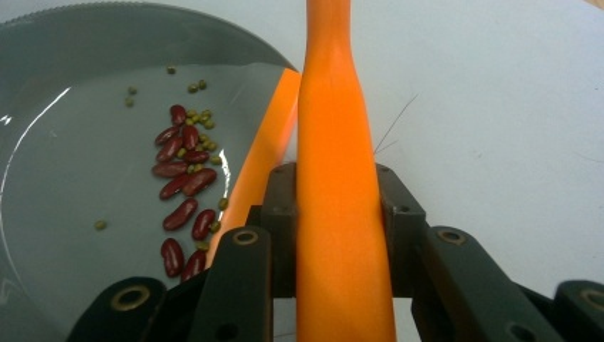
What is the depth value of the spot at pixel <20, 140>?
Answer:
16 centimeters
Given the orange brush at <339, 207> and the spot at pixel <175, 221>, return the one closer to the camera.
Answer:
The orange brush at <339, 207>
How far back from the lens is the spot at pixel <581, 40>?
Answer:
24 centimeters
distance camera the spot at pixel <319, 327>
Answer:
7 centimeters
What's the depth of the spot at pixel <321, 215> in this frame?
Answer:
8 centimeters
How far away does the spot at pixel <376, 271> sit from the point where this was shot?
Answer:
7 centimeters
